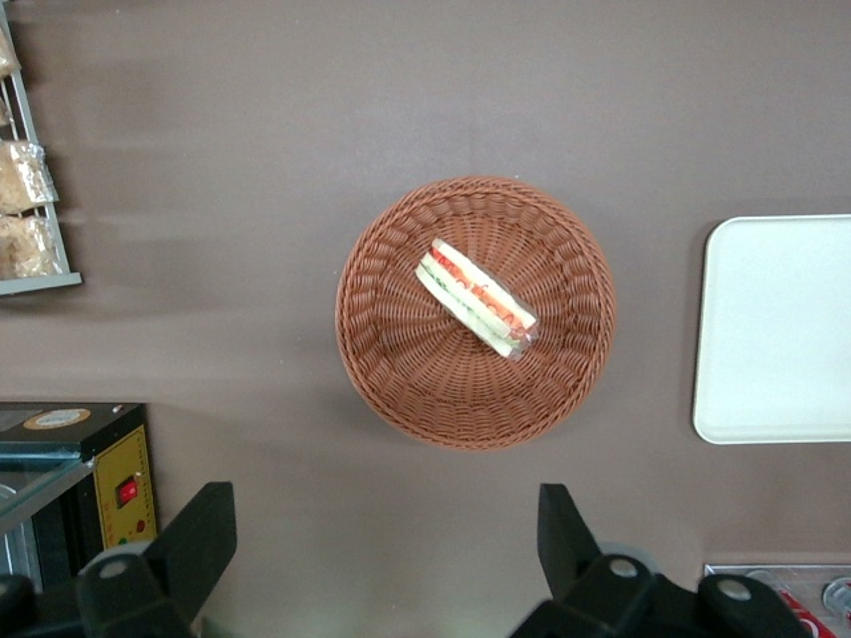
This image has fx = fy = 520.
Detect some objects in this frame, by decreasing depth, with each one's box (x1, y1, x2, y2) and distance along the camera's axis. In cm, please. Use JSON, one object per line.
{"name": "brown wicker basket", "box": [336, 177, 616, 451], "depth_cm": 59.8}
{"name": "white tray", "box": [693, 215, 851, 444], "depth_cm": 59.6}
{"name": "bread in plastic bag", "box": [0, 217, 61, 279], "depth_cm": 55.5}
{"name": "wrapped sandwich", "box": [416, 238, 537, 359], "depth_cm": 50.1}

